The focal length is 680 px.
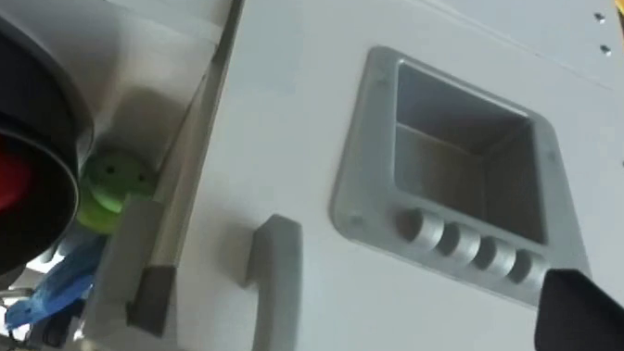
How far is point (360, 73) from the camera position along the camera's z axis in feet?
1.153

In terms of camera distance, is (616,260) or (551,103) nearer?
(616,260)

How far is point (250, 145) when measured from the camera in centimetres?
29.6

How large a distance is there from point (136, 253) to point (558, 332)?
0.585 ft

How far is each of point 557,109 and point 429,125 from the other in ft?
0.236

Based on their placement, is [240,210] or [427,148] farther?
[427,148]

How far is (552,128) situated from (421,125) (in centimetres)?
6.9

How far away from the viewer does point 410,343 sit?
0.280 m

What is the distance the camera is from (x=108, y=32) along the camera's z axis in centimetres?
31.6

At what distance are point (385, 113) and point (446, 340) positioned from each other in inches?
4.50

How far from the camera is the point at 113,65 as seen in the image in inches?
13.10

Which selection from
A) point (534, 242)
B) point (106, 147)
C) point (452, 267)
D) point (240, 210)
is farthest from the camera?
point (106, 147)

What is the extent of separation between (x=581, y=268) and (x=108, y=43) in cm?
24.9

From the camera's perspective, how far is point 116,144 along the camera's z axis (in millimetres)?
382

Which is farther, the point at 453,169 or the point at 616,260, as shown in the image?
the point at 453,169

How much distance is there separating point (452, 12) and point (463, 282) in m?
0.173

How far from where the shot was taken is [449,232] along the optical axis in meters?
0.308

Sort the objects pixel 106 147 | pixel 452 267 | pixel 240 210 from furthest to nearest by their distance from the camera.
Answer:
pixel 106 147, pixel 452 267, pixel 240 210

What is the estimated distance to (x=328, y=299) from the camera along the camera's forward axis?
27.3 cm

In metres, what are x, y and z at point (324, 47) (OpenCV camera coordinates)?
(0.005, -0.064, 0.348)

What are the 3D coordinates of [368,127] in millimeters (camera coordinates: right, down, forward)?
(26, -23, 332)

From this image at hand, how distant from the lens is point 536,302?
0.318m

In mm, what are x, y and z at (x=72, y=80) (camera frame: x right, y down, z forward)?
(-124, -50, 344)
